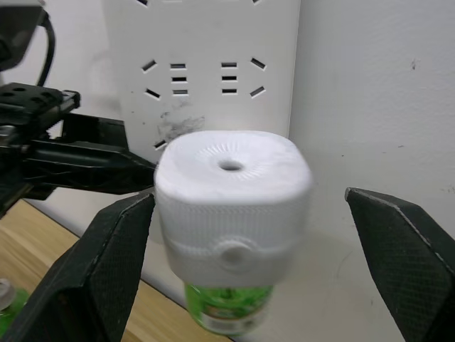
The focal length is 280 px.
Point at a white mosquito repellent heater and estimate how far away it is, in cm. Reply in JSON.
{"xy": [233, 184], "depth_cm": 8.9}
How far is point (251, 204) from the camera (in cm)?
8.4
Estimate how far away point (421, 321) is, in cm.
6.4
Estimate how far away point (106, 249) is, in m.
0.064
